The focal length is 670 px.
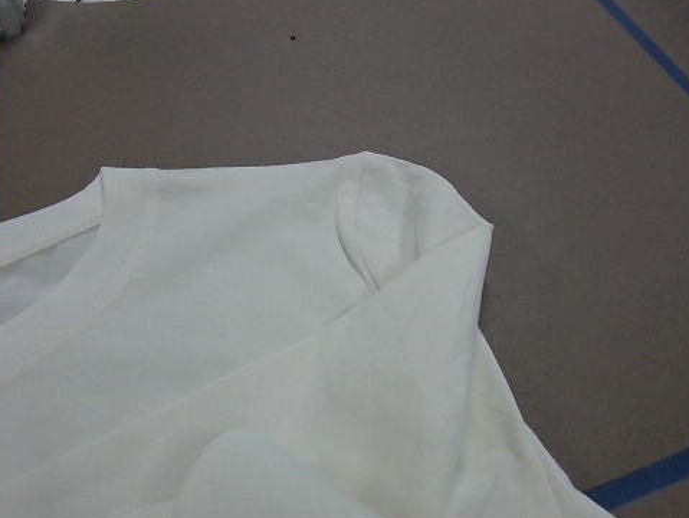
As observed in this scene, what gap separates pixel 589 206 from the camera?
340 millimetres

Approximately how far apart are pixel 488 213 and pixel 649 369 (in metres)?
0.11

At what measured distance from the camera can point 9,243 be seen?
0.33 metres

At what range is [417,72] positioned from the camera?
41.1 cm

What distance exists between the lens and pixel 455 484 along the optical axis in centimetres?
25.2

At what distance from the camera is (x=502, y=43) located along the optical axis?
42.7 cm

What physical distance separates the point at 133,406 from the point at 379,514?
0.11 metres

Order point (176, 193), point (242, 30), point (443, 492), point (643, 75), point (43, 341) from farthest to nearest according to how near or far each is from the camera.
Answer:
1. point (242, 30)
2. point (643, 75)
3. point (176, 193)
4. point (43, 341)
5. point (443, 492)

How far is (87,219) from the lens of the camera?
33.8cm

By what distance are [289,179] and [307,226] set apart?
0.108ft

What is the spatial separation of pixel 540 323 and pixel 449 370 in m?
0.06

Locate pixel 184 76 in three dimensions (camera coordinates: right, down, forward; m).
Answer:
(-0.095, -0.108, 0.410)

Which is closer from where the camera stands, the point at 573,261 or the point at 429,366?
the point at 429,366

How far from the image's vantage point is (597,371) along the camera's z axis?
28.2 centimetres

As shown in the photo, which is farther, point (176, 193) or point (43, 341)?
point (176, 193)

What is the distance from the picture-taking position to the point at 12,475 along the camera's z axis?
259 mm

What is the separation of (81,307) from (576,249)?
234 millimetres

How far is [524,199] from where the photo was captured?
0.34 meters

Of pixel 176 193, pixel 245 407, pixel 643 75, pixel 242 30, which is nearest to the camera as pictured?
pixel 245 407

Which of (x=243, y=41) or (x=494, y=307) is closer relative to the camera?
(x=494, y=307)

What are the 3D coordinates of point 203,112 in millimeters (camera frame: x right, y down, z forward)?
(-80, -83, 390)

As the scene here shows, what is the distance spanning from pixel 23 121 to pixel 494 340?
285mm

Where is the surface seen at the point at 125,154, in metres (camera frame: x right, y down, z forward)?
(-0.117, -0.056, 0.370)
